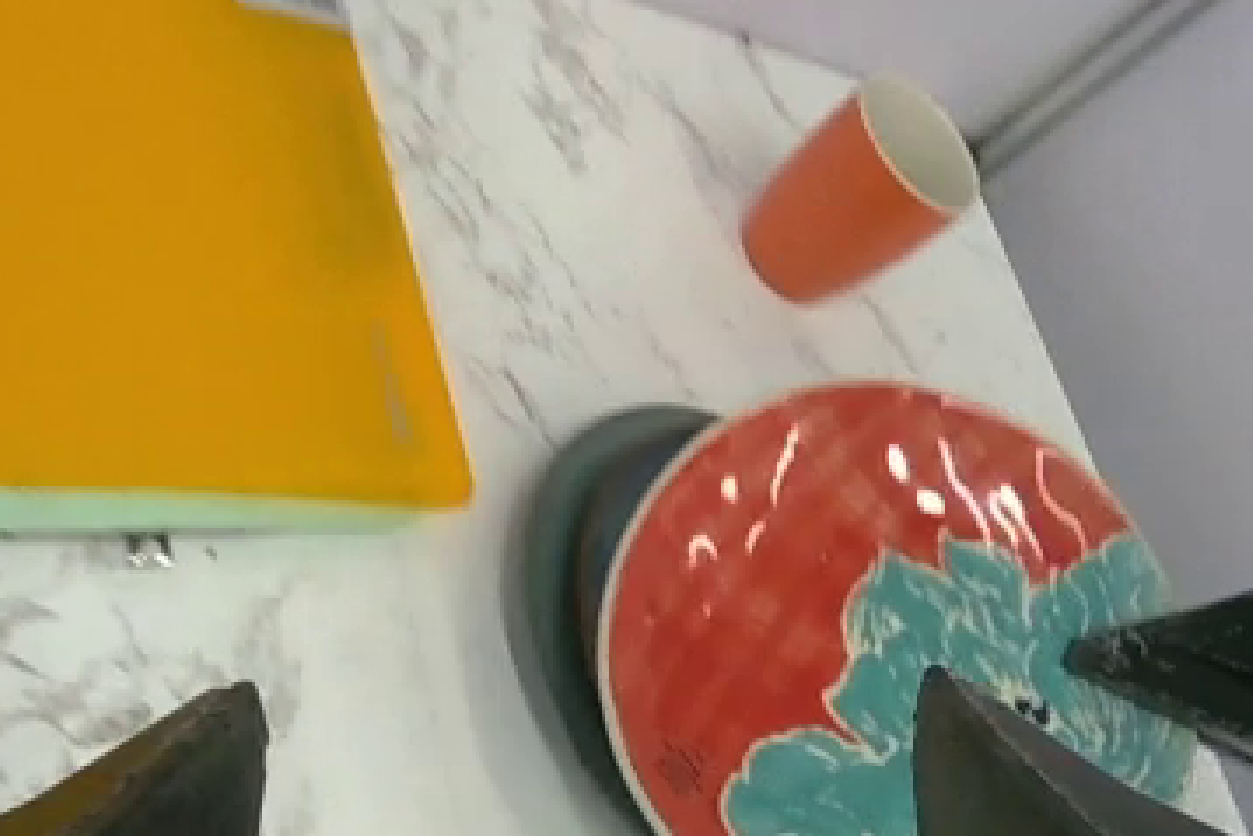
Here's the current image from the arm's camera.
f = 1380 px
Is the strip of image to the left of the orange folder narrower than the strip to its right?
yes
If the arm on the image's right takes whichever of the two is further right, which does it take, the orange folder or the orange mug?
the orange mug
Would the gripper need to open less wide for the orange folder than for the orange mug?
no
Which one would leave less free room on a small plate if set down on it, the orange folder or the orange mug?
the orange folder
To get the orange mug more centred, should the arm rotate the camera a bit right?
yes
